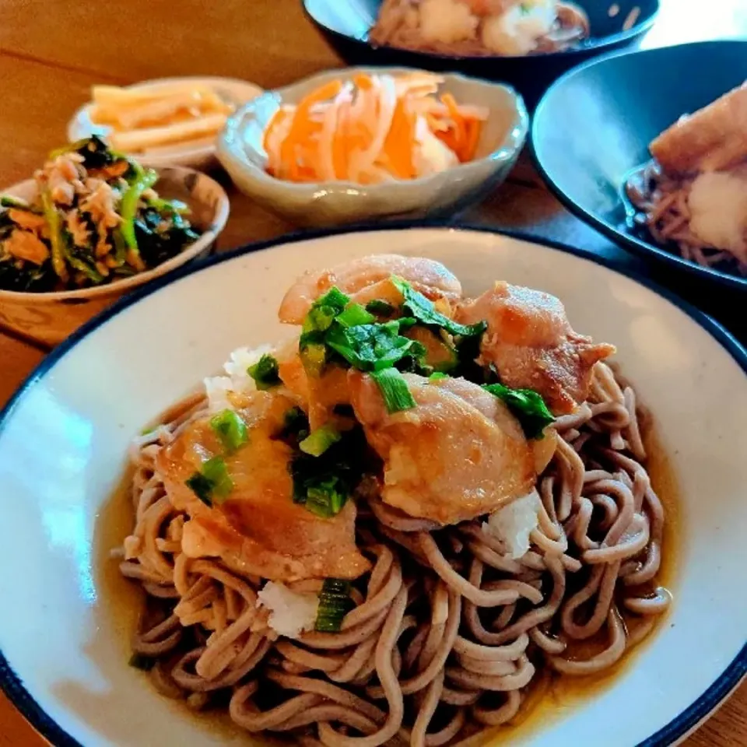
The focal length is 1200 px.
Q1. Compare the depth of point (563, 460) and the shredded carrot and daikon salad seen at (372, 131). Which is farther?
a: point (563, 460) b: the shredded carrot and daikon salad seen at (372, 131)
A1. b

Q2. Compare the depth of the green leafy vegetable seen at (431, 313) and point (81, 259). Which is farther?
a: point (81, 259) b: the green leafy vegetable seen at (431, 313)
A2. a

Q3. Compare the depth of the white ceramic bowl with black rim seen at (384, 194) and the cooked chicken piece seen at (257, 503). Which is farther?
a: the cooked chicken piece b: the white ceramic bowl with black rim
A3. b

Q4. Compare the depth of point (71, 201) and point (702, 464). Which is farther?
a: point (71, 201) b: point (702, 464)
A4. a

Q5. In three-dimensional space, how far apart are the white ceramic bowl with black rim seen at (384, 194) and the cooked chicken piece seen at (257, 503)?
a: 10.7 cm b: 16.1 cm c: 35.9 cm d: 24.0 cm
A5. b

